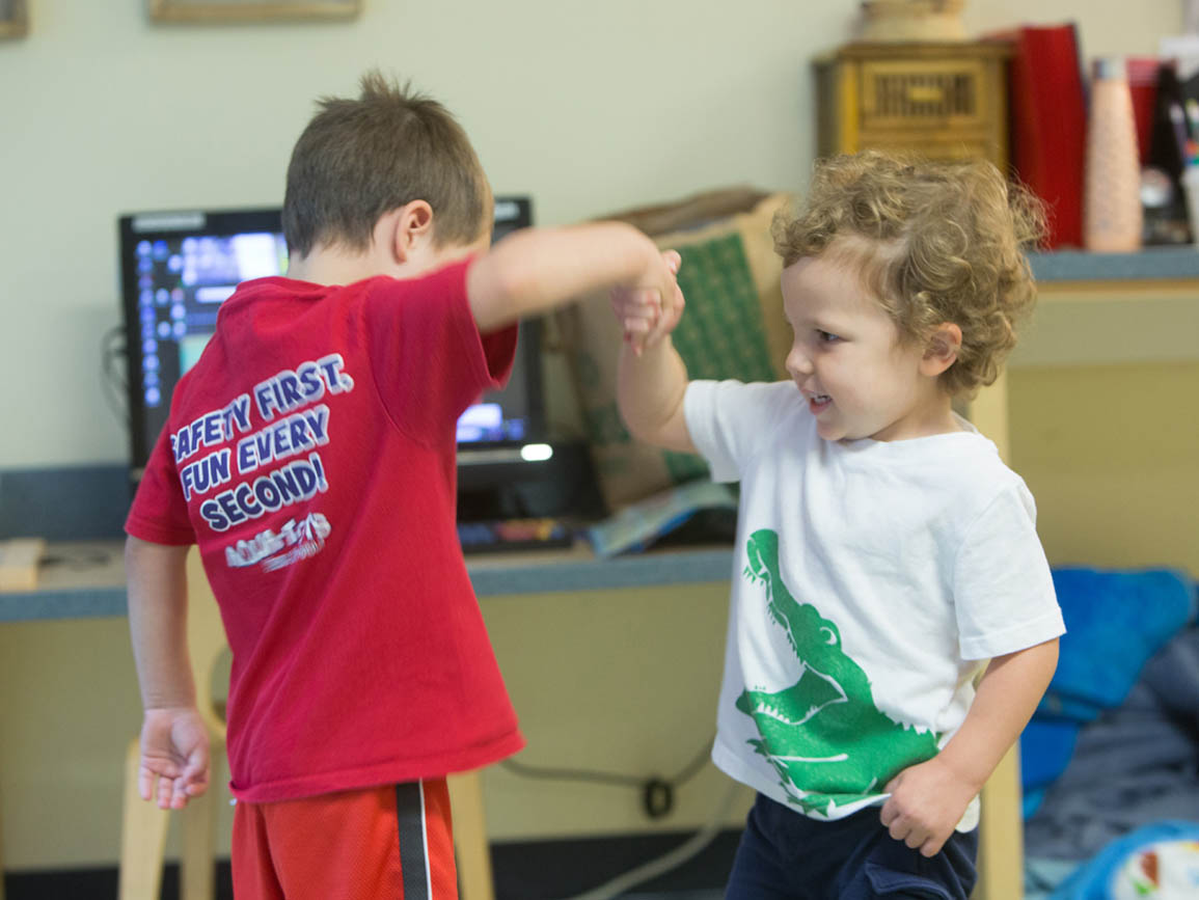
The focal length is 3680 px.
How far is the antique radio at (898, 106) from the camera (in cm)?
437.2
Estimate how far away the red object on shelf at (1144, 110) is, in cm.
439.6
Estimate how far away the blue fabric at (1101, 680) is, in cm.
445.6
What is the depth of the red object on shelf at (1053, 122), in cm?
436.0
